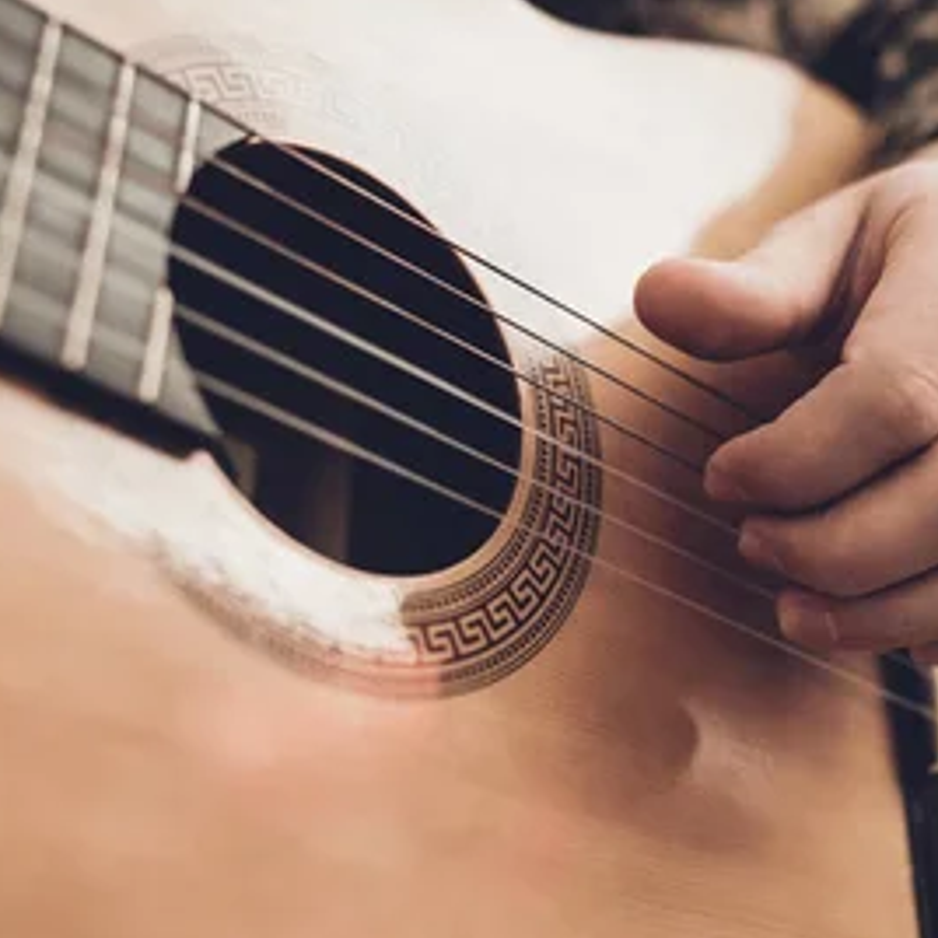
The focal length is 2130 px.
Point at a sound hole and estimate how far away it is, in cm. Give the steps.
Pixel: (355, 355)
Edges: (225, 152), (456, 561)
Apparent size = √((456 − 225)² + (561 − 152)²) = 470 px
Actual size ≈ 9.9 cm
Distance = focal length × actual size / apparent size = 2130 × 9.9 / 470 = 44.9 cm
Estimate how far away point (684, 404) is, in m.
0.46
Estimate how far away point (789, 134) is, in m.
0.54
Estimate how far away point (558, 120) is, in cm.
47.5
